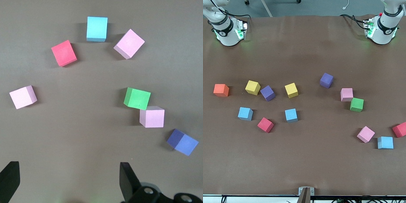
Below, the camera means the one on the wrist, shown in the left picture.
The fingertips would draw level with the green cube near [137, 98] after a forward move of 40 cm.
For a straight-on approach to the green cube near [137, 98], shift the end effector 20 cm right and 6 cm up.
